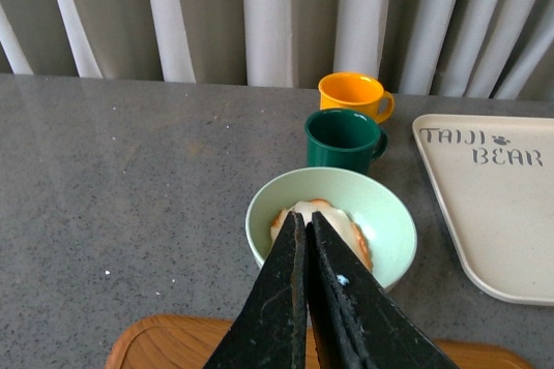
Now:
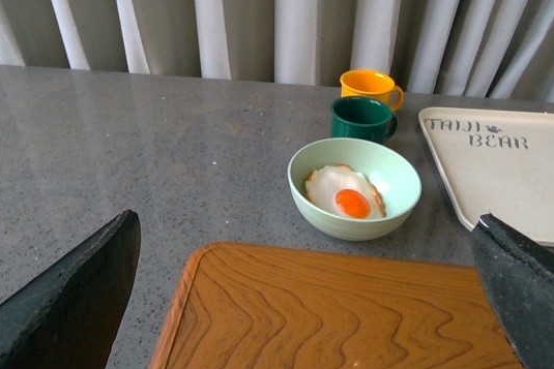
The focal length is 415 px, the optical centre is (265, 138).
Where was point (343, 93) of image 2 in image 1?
[322, 105]
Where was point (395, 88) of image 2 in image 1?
[384, 95]
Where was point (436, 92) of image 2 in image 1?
[432, 93]
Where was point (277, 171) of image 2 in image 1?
[240, 204]
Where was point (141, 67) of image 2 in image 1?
[91, 70]
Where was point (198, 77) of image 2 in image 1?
[158, 80]
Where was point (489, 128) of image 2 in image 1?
[495, 139]
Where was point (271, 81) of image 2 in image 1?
[243, 83]
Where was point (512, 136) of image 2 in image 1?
[523, 150]
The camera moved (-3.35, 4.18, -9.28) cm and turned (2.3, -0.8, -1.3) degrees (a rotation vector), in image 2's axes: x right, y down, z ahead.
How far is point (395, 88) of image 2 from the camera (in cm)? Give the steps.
Match in image 1: (384, 95)
Lens distortion: small
Without the rotation = (384, 95) rotated by (-2.3, 0.8, 1.3) degrees = (391, 114)
Disparity in y = 114 - 88 = 26 px
Pixels from centre = 114 - 138 = -24 px
Depth = (focal length * move down - pixels from centre * move ahead) / disparity = (415 * 4.18 - (-24) * (-9.28)) / 26 = (1734.7 - 222.72) / 26 = 1511.98 / 26 = 58.2 cm
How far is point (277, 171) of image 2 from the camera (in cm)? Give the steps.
Match in image 1: (240, 204)
Lens distortion: small
Without the rotation = (240, 204) rotated by (-2.3, 0.8, 1.3) degrees = (244, 221)
Disparity in y = 221 - 171 = 50 px
Pixels from centre = 221 - 138 = 83 px
Depth = (focal length * move down - pixels from centre * move ahead) / disparity = (415 * 4.18 - 83 * (-9.28)) / 50 = (1734.7 - (-770.24)) / 50 = 2504.94 / 50 = 50.1 cm
